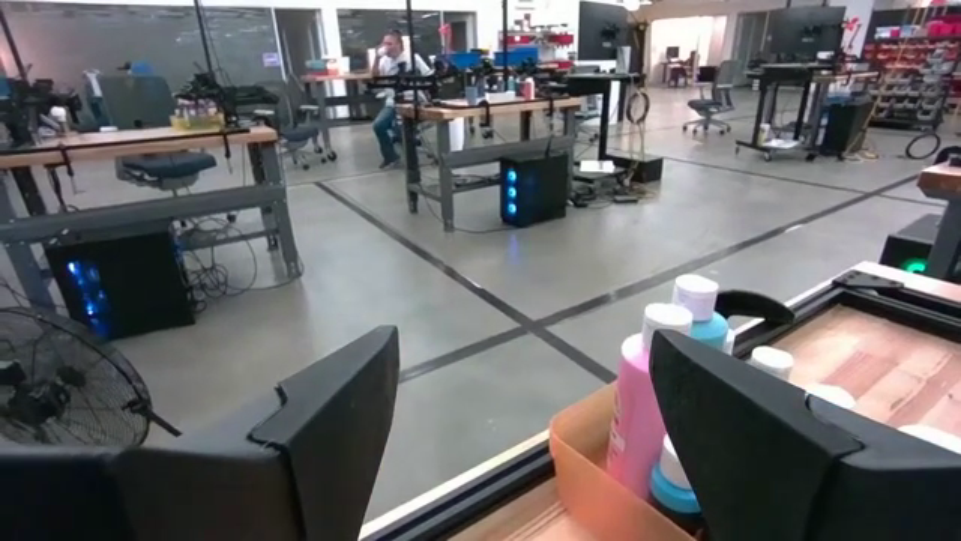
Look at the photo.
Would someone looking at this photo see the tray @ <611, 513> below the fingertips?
Yes.
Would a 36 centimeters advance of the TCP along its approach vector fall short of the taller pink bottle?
No.
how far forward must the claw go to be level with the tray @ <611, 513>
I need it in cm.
The tray @ <611, 513>: 14.0 centimeters.
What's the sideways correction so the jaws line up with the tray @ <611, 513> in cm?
Looks like 7.1 centimeters right.
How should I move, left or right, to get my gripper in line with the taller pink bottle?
From what I can see, right.
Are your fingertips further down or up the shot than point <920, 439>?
The fingertips are further up in the shot.
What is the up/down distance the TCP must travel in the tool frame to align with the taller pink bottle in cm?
Nudge it 14.6 centimeters down.
